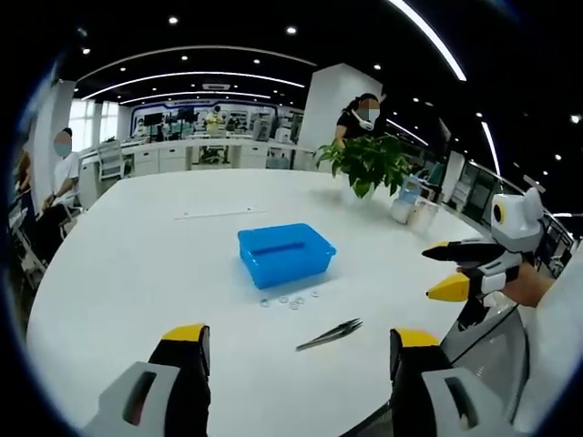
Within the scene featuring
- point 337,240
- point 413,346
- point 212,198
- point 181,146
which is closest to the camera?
point 413,346

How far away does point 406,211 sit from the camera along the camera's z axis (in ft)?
2.373

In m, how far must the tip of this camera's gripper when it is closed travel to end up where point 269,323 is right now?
0.184

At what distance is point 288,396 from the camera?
17.7cm

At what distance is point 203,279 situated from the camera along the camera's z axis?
1.044 feet

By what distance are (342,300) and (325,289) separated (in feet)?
0.128

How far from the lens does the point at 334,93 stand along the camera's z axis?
254.6 cm

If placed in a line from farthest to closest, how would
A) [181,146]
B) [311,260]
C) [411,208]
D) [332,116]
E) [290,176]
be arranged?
[332,116] → [181,146] → [290,176] → [411,208] → [311,260]

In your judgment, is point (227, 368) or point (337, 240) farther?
point (337, 240)

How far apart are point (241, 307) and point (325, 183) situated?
0.913m

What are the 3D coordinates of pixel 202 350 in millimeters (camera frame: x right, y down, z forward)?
(-50, 58, 75)

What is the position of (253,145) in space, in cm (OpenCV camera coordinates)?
(-69.7, -130.4, 253.4)

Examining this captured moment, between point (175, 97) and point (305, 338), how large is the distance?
6038 mm

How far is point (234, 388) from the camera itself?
171 millimetres

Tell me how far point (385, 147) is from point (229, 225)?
2.107 ft

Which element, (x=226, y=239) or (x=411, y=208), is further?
(x=411, y=208)

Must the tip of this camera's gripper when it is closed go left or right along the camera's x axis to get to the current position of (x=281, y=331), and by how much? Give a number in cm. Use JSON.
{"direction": "left", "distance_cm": 3.4}

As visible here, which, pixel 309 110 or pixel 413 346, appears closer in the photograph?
pixel 413 346

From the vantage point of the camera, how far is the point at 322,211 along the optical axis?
0.688m

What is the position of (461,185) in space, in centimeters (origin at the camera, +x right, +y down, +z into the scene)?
(447.7, -137.4, 386.0)

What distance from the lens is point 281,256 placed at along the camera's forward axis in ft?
1.378

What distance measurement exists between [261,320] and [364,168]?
63.8 cm

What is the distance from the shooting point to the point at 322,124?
9.837 ft

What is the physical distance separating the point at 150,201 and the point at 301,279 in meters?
0.597

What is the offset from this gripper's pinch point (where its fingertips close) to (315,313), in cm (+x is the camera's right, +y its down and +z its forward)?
(2.1, 7.6, 19.0)

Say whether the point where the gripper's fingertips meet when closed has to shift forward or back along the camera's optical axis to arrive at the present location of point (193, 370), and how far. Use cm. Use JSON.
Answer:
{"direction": "back", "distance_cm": 5.8}

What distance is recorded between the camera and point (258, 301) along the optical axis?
0.306 m
